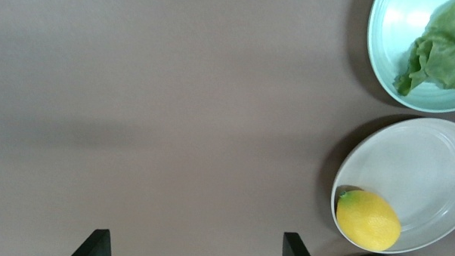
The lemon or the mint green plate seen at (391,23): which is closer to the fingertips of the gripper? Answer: lemon
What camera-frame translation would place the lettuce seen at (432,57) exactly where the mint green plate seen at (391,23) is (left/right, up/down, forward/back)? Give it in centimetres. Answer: left 4.9, then up 3.6, then back 0.5
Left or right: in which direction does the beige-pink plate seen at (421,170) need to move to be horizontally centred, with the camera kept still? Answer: left
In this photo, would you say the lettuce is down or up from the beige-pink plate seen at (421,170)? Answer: up
